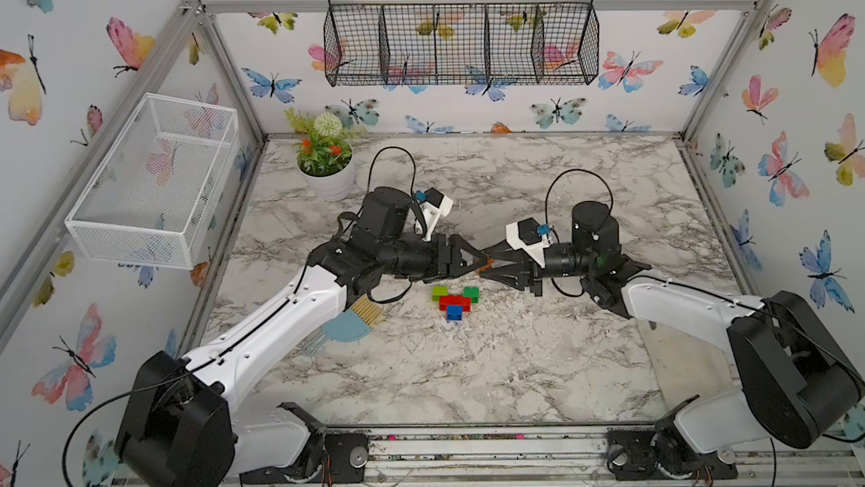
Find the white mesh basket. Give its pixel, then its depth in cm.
(162, 179), 88.0 cm
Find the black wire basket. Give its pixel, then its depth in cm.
(472, 33), 99.1 cm
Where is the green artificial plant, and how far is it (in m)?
(324, 147), 0.993 m
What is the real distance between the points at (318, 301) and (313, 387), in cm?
40.4
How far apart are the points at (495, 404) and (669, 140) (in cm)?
84.2
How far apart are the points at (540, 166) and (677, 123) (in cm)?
42.2
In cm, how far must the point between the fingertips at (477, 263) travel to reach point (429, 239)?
10.3
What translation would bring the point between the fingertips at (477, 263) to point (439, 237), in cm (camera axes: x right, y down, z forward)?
-6.2, -5.3, -7.6
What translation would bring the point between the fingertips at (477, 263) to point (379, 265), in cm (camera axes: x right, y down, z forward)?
-14.1, -2.3, -14.0
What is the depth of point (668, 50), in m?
1.06
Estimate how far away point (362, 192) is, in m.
1.11
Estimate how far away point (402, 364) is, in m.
0.86
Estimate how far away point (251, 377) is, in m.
0.45
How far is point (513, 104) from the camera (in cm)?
120.1
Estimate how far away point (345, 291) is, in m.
0.56
